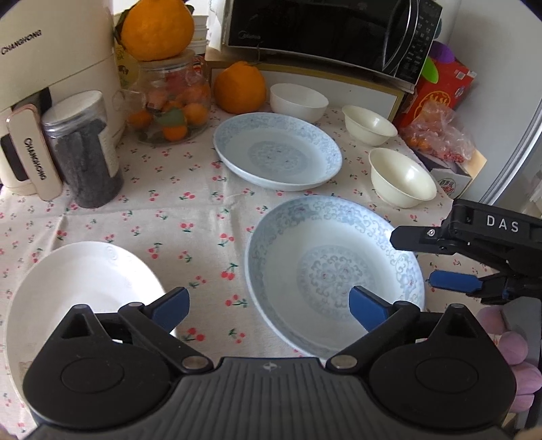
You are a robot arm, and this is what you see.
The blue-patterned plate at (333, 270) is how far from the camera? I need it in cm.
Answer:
23.1 centimeters
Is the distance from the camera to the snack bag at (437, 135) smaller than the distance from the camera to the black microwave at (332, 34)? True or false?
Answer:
False
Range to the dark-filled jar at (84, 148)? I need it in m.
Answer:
0.187 meters
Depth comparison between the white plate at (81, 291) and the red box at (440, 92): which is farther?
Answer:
The red box
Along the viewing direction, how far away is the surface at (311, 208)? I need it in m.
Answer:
0.260 meters
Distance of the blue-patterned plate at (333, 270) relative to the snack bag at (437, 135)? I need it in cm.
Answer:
66.1 centimeters
